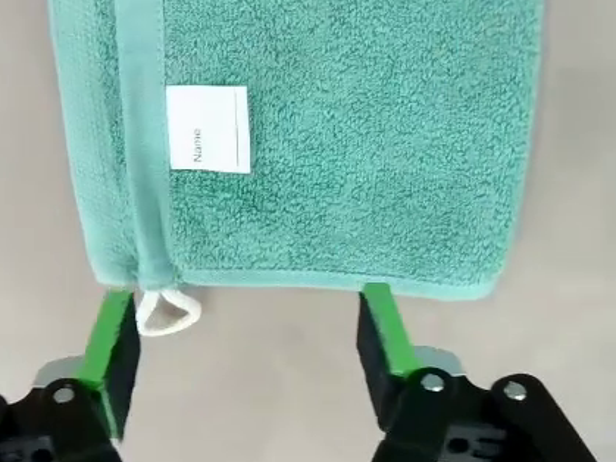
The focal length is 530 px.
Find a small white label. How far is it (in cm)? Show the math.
Location: (209, 116)
Opposite edges: (208, 87), (208, 169)
Apparent size = 169 - 87 = 82 px
Actual size: about 3.2 cm
Depth = focal length * actual size / apparent size = 530 * 3.2 / 82 = 20.7 cm
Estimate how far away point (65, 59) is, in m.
0.192
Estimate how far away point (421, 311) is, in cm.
22.6
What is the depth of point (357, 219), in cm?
21.0
